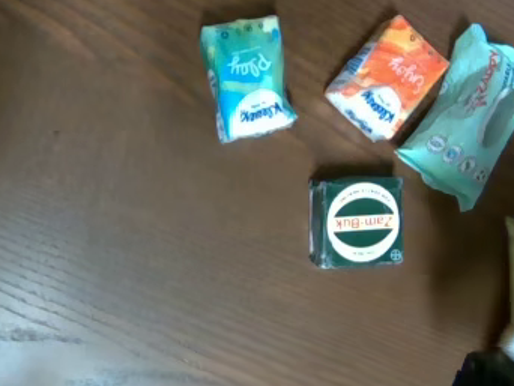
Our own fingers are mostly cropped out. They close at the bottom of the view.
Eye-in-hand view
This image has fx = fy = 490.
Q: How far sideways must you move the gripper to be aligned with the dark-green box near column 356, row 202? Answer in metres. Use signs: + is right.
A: +0.098
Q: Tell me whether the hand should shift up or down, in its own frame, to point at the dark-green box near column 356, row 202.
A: down
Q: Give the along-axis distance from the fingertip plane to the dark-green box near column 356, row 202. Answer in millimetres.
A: 237
